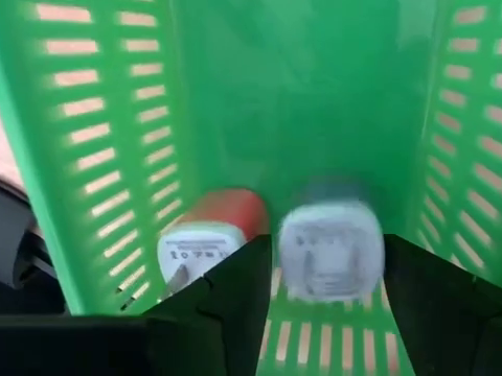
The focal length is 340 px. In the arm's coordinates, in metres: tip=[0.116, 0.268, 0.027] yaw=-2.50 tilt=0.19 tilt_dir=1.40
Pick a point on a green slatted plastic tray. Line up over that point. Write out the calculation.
Green slatted plastic tray: at (302, 94)
Spot straight below the gripper: (325, 250)
Gap right in the picture ~ -0.012 m
Gap up in the picture ~ 0.040 m
Picture right, in the arm's axes = (cos(yaw), sin(yaw)) = (cos(-2.50), sin(-2.50)) = (-0.801, -0.598)
Picture up, in the arm's axes = (-sin(yaw), cos(yaw)) = (0.598, -0.801)
Move = gap right * picture right + gap up * picture up = -0.012 * (-0.801, -0.598) + 0.040 * (0.598, -0.801) = (0.034, -0.025) m
Target = tip + move = (0.116, 0.268) + (0.034, -0.025) = (0.150, 0.243) m
Length of the move = sqrt(0.034**2 + (-0.025)**2) = 0.042 m
Lined up already (within 0.02 m)? 0.042 >= 0.02, so no
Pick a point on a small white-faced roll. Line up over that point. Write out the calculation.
Small white-faced roll: at (329, 251)
Spot straight below the gripper: (325, 250)
Gap right in the picture ~ 0.001 m
Gap up in the picture ~ 0.003 m
Picture right, in the arm's axes = (cos(yaw), sin(yaw)) = (cos(-2.50), sin(-2.50)) = (-0.801, -0.598)
Picture up, in the arm's axes = (-sin(yaw), cos(yaw)) = (0.598, -0.801)
Move = gap right * picture right + gap up * picture up = 0.001 * (-0.801, -0.598) + 0.003 * (0.598, -0.801) = (0.001, -0.003) m
Target = tip + move = (0.116, 0.268) + (0.001, -0.003) = (0.117, 0.265) m
Length of the move = sqrt(0.001**2 + (-0.003)**2) = 0.003 m
Lined up already (within 0.02 m)? 0.003 < 0.02, so yes
